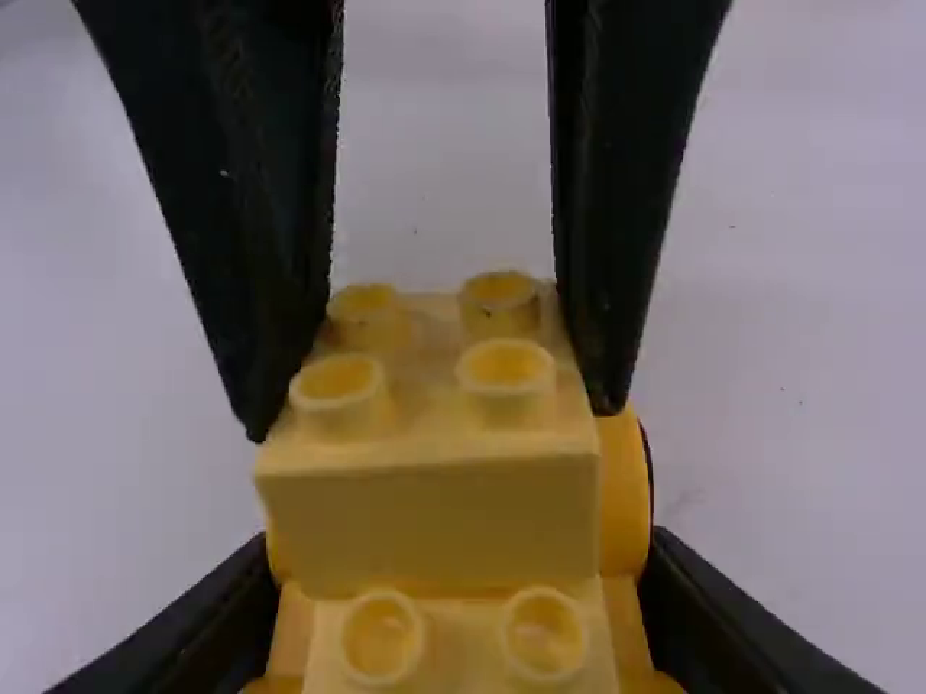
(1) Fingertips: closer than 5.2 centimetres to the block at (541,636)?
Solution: Yes.
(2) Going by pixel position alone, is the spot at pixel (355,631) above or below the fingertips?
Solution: Below.
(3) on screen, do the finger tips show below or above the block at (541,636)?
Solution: Above.
